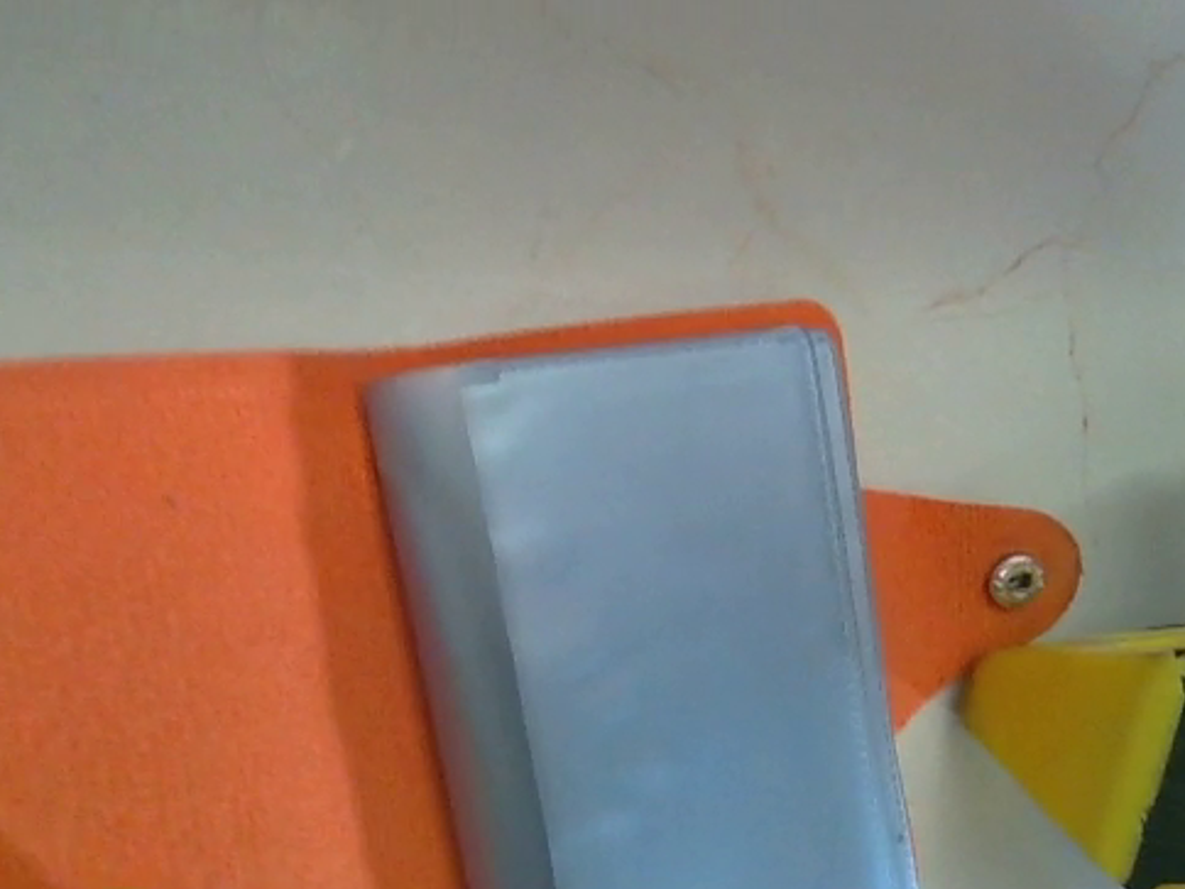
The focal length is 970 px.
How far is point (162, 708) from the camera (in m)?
0.11
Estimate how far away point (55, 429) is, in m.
0.11
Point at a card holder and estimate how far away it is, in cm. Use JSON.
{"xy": [628, 535], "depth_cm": 12.3}
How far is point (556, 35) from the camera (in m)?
0.13
